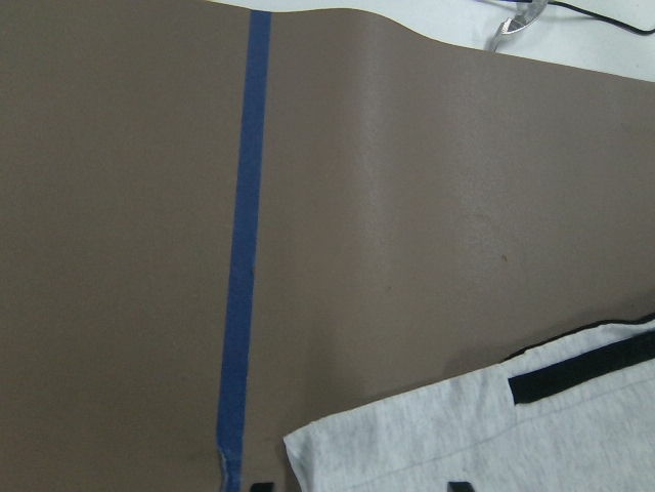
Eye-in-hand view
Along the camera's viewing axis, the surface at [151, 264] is 0.190m out.
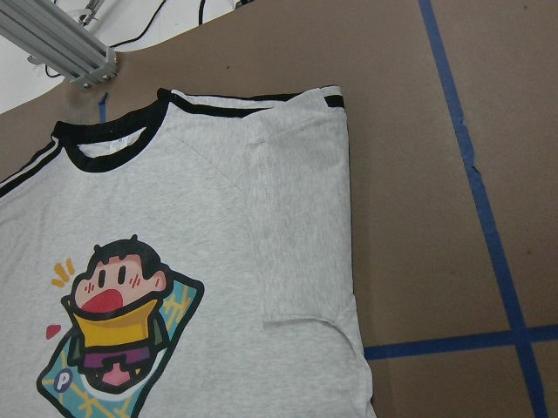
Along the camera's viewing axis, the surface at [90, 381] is 0.411m out.
